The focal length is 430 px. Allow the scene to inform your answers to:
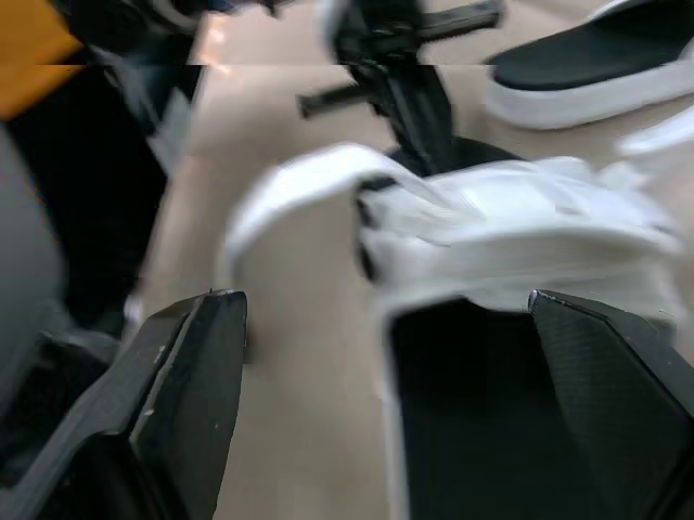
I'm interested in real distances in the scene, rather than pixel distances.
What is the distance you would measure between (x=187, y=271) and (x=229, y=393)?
15.8 centimetres

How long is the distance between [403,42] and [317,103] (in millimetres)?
54

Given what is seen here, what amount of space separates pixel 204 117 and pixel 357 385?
27.9 centimetres

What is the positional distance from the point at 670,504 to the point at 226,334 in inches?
3.02

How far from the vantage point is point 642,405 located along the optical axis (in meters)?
0.065

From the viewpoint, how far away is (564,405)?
90 mm

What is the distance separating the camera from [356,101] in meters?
0.232

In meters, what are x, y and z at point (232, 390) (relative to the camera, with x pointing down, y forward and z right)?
(0.026, 0.086, -0.023)

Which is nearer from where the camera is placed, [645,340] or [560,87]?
[645,340]

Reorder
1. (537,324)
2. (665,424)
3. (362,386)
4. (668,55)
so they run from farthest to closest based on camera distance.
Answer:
(668,55)
(362,386)
(537,324)
(665,424)

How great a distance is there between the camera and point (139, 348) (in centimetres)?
6.7

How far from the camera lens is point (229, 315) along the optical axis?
0.087 meters

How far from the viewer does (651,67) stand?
0.801 ft

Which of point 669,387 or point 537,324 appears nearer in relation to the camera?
point 669,387

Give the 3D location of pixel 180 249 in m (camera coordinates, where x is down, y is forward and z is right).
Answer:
(-0.008, 0.240, -0.095)

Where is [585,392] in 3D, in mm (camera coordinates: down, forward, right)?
(25, 81, 45)

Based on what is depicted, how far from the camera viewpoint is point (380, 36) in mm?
205

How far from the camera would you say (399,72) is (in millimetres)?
208

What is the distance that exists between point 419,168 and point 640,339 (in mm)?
148

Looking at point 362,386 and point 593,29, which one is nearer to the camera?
point 362,386

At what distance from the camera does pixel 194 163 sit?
0.303 metres

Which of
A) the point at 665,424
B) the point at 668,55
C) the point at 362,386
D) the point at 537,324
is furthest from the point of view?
the point at 668,55

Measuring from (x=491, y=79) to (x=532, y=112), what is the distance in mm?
33
